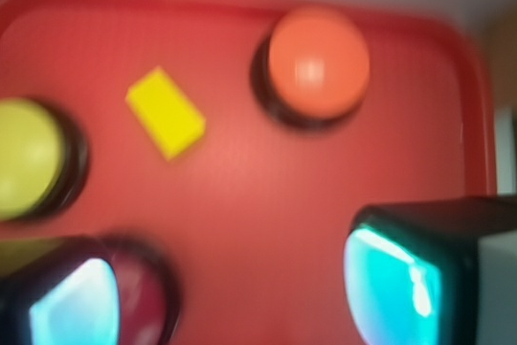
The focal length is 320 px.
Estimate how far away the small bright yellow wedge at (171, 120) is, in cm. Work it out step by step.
True size ≈ 6.1 cm
Edges: (141, 79), (191, 146)
Size in pixels = √((191 − 141)² + (146 − 79)²) = 84 px
Depth = focal length × true size / size in pixels = 320 × 6.1 / 84 = 23.2 cm
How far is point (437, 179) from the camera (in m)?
0.243
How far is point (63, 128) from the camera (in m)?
0.209
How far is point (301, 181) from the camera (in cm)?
23.6
